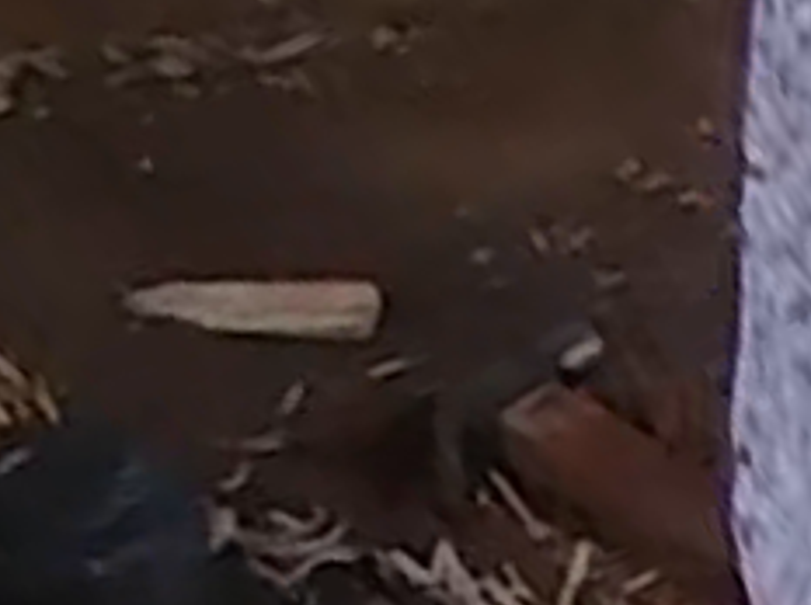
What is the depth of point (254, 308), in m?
0.849
